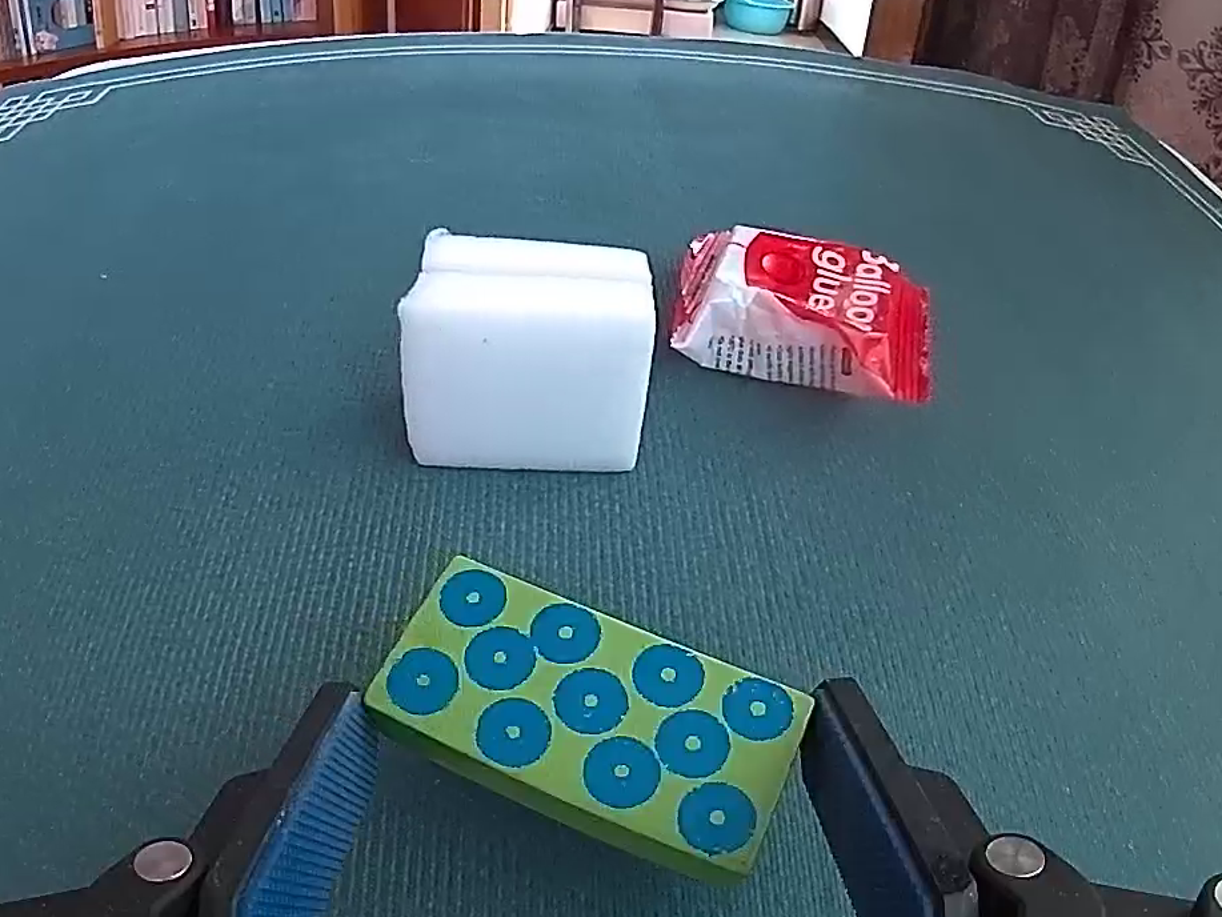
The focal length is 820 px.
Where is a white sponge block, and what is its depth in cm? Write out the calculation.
Location: (525, 340)
Edges: (401, 346), (652, 358)
Size in the image = sqrt((652 - 401)^2 + (358 - 346)^2) = 251 px
Real size ≈ 5.3 cm
Depth = focal length * real size / size in the image = 820 * 5.3 / 251 = 17.3 cm
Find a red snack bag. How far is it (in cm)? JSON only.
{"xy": [792, 309], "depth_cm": 19.8}
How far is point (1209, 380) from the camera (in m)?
0.241
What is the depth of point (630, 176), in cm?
29.6
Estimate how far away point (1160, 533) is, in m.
0.186
